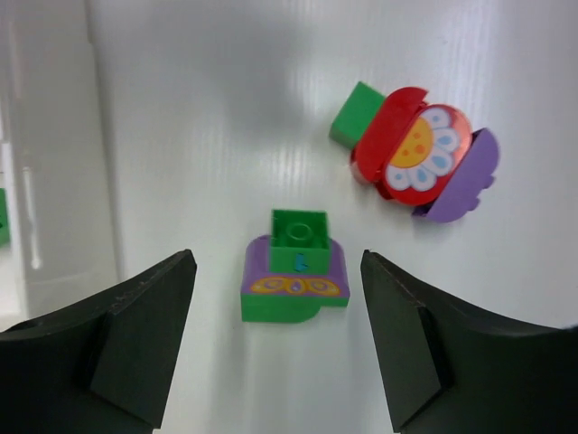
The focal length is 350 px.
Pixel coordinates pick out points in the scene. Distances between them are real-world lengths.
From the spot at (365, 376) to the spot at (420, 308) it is 184 mm.
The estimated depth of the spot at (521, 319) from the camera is 239 mm.
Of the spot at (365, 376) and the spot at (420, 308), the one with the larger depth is the spot at (365, 376).
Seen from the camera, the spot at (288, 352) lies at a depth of 248 mm.
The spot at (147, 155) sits 247 mm from the camera.
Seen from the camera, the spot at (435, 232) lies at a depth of 240 mm.
